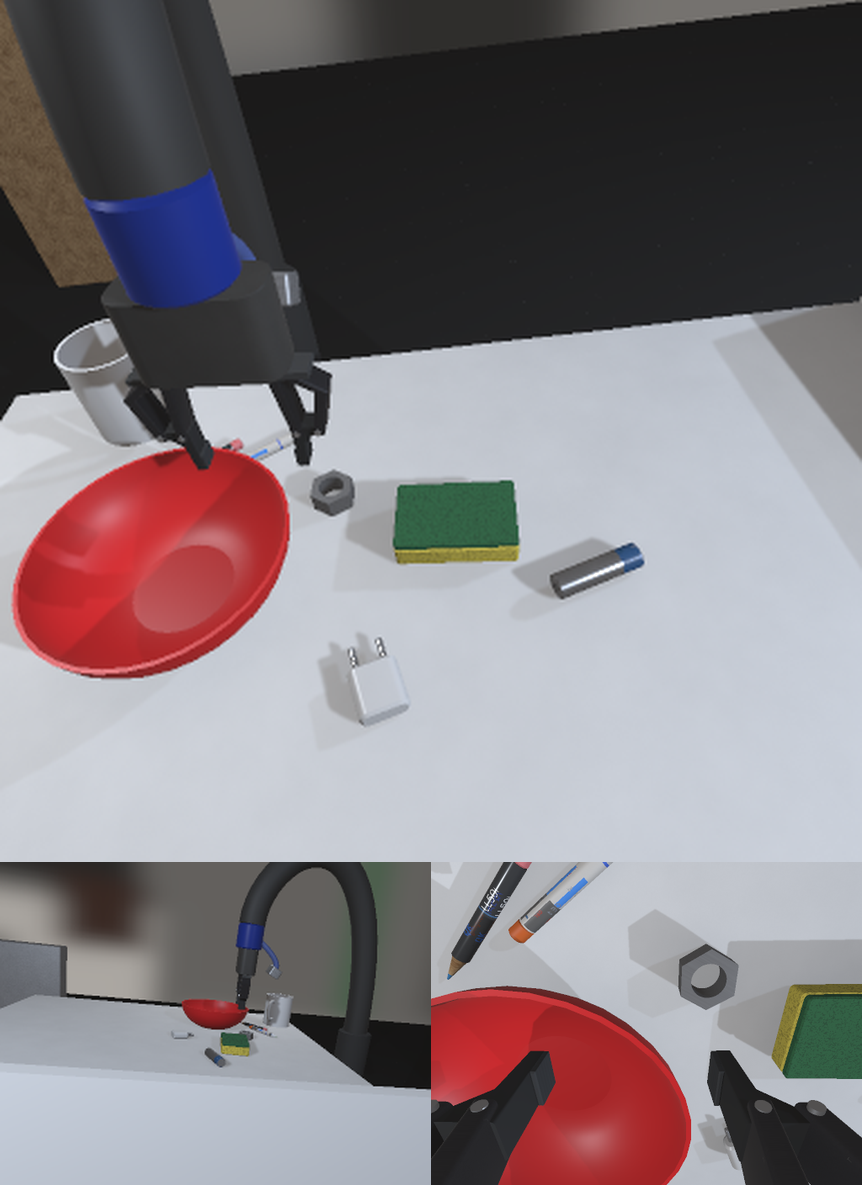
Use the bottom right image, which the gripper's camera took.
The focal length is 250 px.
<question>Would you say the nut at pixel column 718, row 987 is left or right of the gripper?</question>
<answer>Right</answer>
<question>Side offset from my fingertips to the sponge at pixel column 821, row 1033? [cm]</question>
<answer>11.2 centimetres right</answer>
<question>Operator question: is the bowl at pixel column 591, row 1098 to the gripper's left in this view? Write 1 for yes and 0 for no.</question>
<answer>1</answer>
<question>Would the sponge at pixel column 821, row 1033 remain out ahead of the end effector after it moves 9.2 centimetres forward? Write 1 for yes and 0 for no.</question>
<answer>0</answer>
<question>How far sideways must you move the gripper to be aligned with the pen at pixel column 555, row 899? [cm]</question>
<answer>4.2 centimetres left</answer>
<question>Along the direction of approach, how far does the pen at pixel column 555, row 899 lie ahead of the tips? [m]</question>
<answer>0.061 metres</answer>
